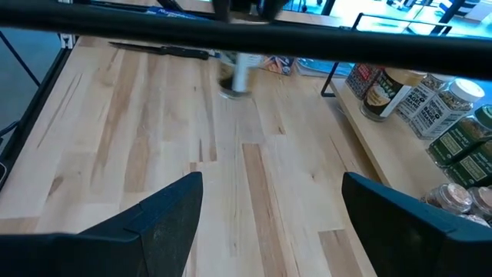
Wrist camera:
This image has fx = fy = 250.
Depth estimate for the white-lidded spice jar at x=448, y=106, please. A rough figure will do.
401 millimeters
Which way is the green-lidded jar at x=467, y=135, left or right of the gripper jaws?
right
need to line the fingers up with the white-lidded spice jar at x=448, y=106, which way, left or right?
right
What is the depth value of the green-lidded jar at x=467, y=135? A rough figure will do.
373 millimeters
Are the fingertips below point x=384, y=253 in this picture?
no
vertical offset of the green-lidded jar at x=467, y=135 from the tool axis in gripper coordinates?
down: 68 millimeters
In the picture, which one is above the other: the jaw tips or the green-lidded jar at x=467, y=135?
the green-lidded jar at x=467, y=135
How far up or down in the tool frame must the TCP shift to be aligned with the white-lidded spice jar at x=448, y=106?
down: 34 millimeters
